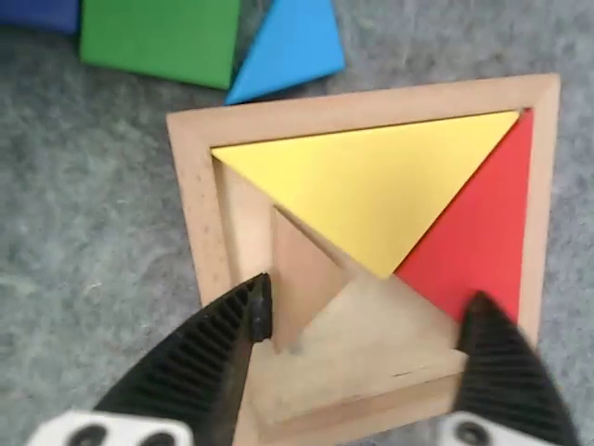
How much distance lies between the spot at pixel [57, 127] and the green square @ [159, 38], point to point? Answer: Around 3.7 cm, point to point.
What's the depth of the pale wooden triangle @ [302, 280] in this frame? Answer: Estimated at 13.1 cm.
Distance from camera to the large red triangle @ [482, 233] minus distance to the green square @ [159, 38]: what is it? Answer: Looks like 4.2 cm.
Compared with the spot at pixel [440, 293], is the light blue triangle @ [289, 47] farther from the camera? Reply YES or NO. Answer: NO
